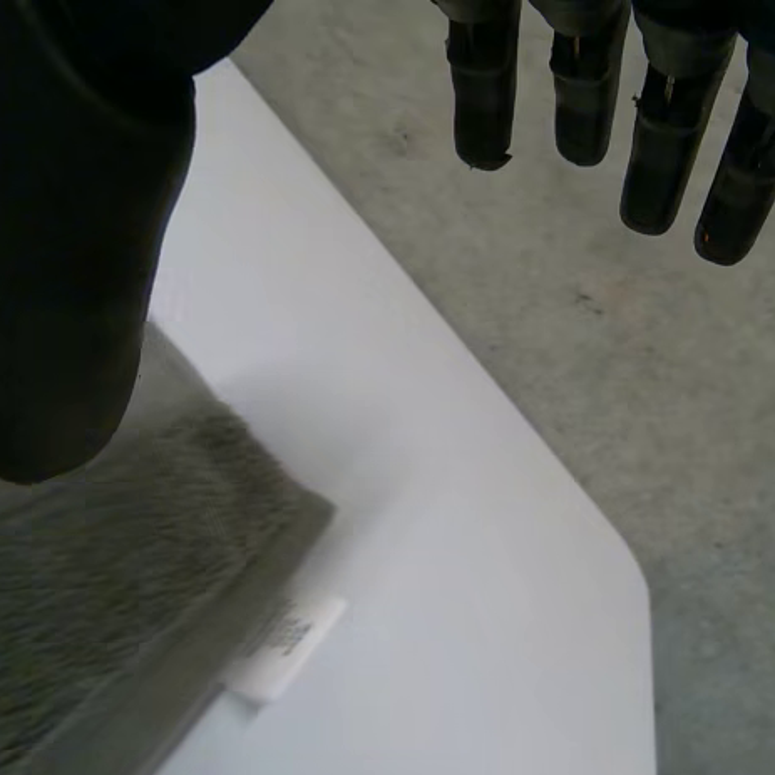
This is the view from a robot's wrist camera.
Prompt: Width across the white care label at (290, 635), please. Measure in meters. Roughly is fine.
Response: 0.02

